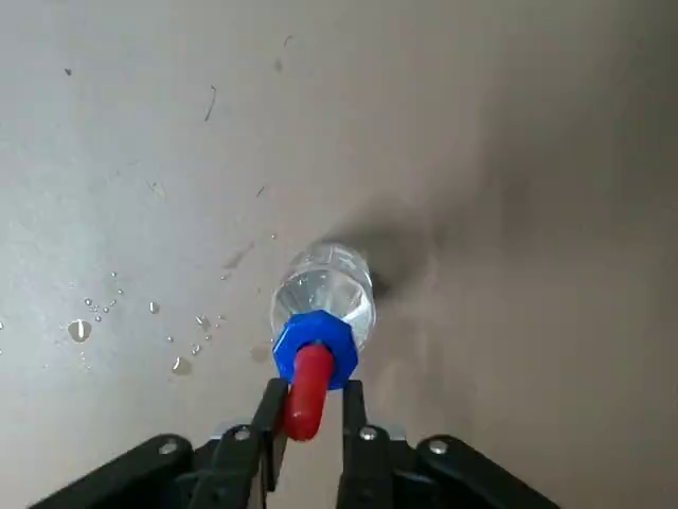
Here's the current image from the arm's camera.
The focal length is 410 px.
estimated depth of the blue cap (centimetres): 17
